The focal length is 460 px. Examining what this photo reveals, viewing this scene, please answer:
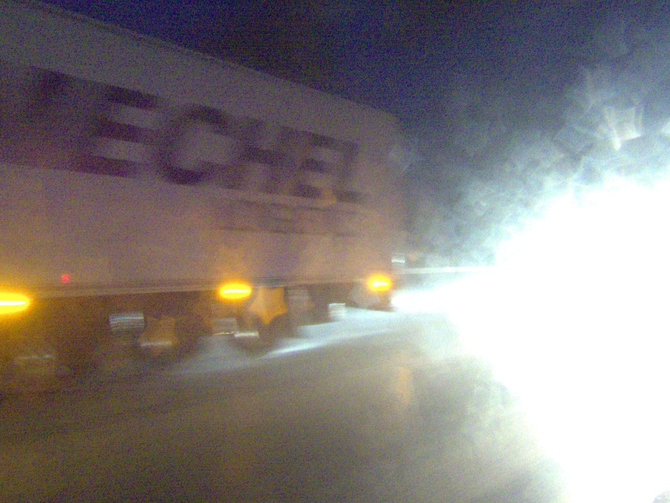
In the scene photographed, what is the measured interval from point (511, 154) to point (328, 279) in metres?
62.2

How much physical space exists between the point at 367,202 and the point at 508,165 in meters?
61.1

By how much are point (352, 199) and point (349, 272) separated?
3.89ft

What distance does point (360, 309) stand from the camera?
7.83 m

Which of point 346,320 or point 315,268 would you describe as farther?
point 346,320

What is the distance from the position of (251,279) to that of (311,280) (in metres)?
1.10

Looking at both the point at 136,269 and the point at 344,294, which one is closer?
the point at 136,269

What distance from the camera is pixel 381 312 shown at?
26.1 ft

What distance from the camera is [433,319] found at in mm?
10584

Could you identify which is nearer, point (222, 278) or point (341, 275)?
point (222, 278)

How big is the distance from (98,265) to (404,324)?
5770 millimetres

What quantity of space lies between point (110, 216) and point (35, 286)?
1037mm

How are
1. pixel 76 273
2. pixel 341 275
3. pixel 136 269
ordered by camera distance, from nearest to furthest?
pixel 76 273
pixel 136 269
pixel 341 275

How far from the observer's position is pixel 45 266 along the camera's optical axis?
182 inches

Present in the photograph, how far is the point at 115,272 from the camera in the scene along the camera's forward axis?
5.18m

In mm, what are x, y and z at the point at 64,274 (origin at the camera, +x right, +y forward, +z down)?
(-2900, 4791, 238)

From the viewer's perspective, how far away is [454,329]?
935 centimetres

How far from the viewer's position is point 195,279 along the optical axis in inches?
229

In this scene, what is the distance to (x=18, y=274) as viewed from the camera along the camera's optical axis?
4496 millimetres

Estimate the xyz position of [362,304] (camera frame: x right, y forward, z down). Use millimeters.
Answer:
(472, 7860, 866)

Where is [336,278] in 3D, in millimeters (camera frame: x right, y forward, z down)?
(27, 7553, 419)

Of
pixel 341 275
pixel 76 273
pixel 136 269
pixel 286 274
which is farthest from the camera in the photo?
pixel 341 275

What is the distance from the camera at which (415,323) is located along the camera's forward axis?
28.8ft
